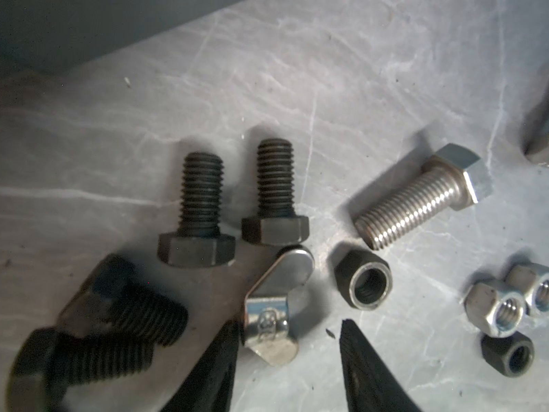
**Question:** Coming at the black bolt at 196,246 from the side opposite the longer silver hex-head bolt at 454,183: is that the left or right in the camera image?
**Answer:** left

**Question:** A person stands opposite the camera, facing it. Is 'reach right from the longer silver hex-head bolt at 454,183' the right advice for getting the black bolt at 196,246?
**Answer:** yes

